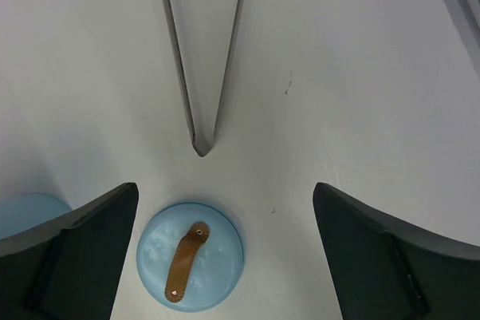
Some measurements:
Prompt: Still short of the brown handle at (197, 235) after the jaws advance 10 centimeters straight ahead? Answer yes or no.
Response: No

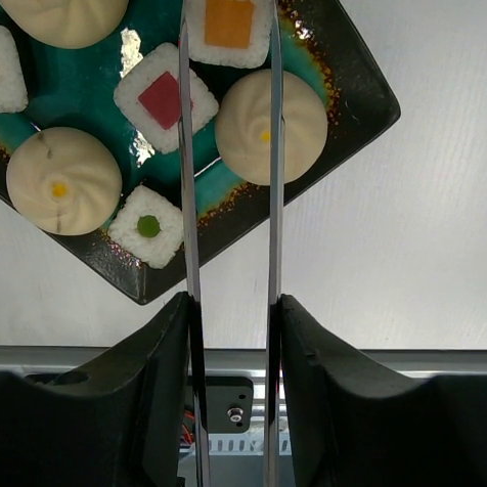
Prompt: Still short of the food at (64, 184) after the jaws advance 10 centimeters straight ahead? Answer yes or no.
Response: No

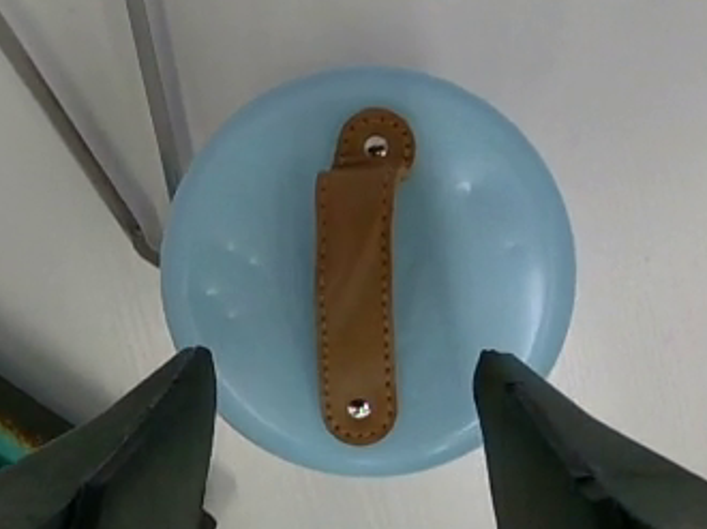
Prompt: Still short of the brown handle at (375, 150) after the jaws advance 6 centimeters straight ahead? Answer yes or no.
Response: Yes

